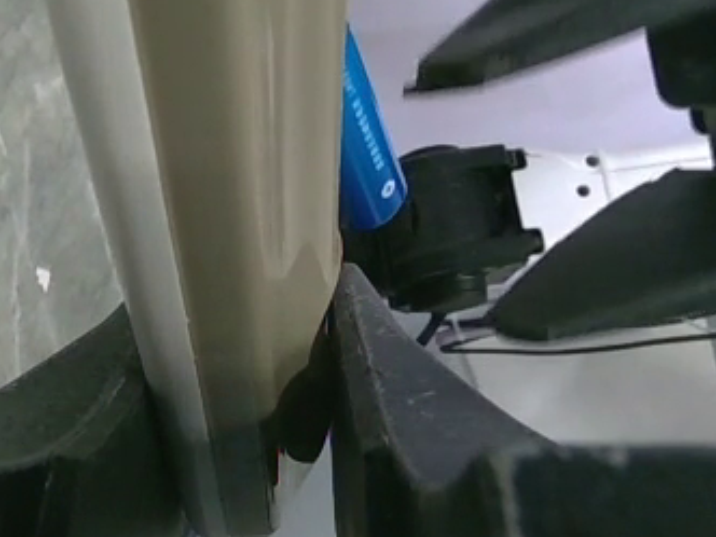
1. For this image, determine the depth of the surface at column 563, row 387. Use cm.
98.7cm.
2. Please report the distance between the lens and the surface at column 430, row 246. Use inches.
17.6in.
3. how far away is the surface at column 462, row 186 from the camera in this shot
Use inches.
17.8in.
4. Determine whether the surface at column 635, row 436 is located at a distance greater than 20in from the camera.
Yes.
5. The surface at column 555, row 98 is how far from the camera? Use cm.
74.8cm.
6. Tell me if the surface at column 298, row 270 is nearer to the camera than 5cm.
No.
